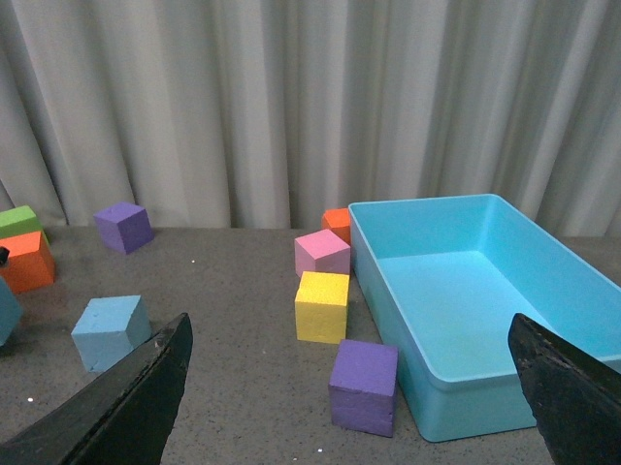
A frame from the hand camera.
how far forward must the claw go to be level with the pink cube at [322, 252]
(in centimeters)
36.6 centimeters
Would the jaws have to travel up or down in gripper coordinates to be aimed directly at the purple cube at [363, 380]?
down
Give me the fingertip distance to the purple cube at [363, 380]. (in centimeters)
26.8 centimeters
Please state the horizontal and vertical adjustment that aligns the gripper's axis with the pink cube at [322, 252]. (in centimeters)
0.6 centimeters right, 21.0 centimeters down
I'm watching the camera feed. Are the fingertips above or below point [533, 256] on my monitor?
below
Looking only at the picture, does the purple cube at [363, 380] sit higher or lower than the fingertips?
lower
